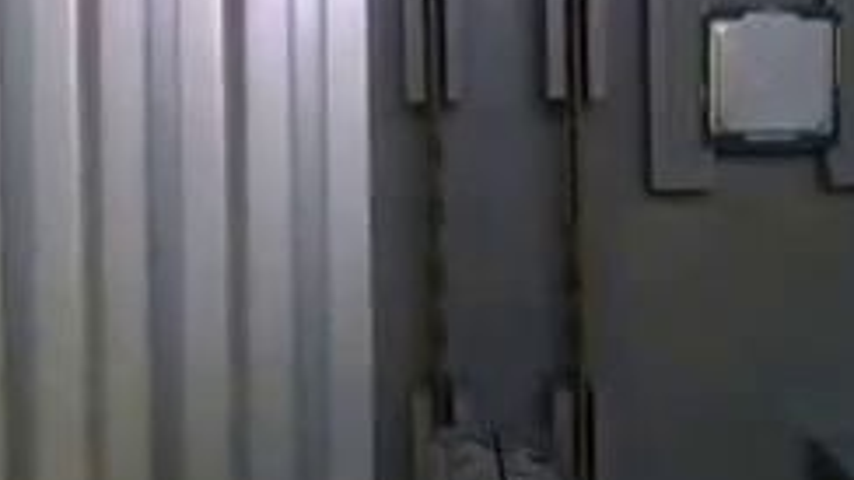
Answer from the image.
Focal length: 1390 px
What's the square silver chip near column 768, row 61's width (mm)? 33 millimeters
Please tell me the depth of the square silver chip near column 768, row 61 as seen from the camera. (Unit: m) 0.359 meters
